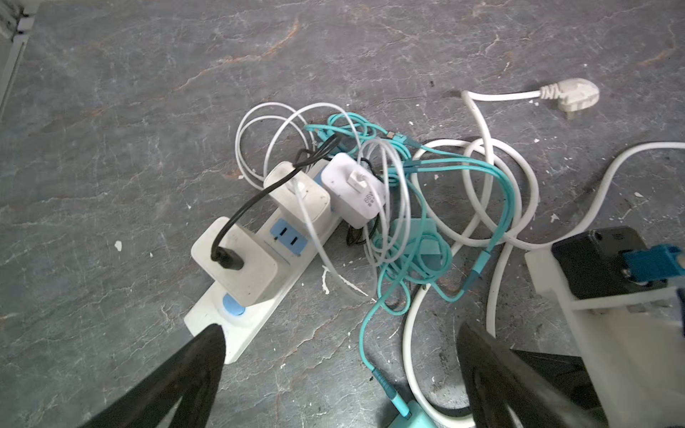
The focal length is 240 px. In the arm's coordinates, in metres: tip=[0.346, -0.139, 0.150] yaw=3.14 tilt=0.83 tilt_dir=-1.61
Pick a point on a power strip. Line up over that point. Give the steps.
Power strip: pixel (241, 327)
Where the gripper would land: (335, 317)
Error right in the picture ≈ -0.076 m
Error up in the picture ≈ -0.005 m
Picture right, in the arm's axes = (cos(yaw), sin(yaw)) = (cos(3.14), sin(3.14)) = (-1.000, 0.002)
Picture up, in the arm's axes = (-sin(yaw), cos(yaw)) = (-0.002, -1.000)
Move = error right × picture right + error up × picture up = -0.076 × (-1.000, 0.002) + (-0.005) × (-0.002, -1.000) = (0.076, 0.005) m
Goal = tip + move = (0.346, -0.139) + (0.076, 0.005) = (0.422, -0.134) m
Distance to move = √(0.076² + 0.005²) = 0.076 m
Lined up to begin with (within 0.02 m)? 0.076 ≥ 0.02, so no
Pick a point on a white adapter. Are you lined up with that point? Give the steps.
White adapter: pixel (348, 182)
Where the gripper would land: (335, 317)
Error right in the picture ≈ 0.008 m
Error up in the picture ≈ 0.090 m
Picture right, in the arm's axes = (cos(yaw), sin(yaw)) = (cos(3.14), sin(3.14)) = (-1.000, 0.002)
Picture up, in the arm's axes = (-sin(yaw), cos(yaw)) = (-0.002, -1.000)
Move = error right × picture right + error up × picture up = 0.008 × (-1.000, 0.002) + 0.090 × (-0.002, -1.000) = (-0.008, -0.090) m
Goal = tip + move = (0.346, -0.139) + (-0.008, -0.090) = (0.338, -0.229) m
Distance to move = √((-0.008)² + (-0.090)²) = 0.090 m
Lined up (within 0.02 m)? 0.090 ≥ 0.02, so no
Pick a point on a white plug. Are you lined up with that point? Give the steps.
White plug: pixel (576, 92)
Where the gripper would land: (335, 317)
Error right in the picture ≈ 0.274 m
Error up in the picture ≈ 0.216 m
Picture right, in the arm's axes = (cos(yaw), sin(yaw)) = (cos(3.14), sin(3.14)) = (-1.000, 0.002)
Picture up, in the arm's axes = (-sin(yaw), cos(yaw)) = (-0.002, -1.000)
Move = error right × picture right + error up × picture up = 0.274 × (-1.000, 0.002) + 0.216 × (-0.002, -1.000) = (-0.274, -0.215) m
Goal = tip + move = (0.346, -0.139) + (-0.274, -0.215) = (0.072, -0.354) m
Distance to move = √((-0.274)² + (-0.215)²) = 0.348 m
Lined up (within 0.02 m)? 0.348 ≥ 0.02, so no
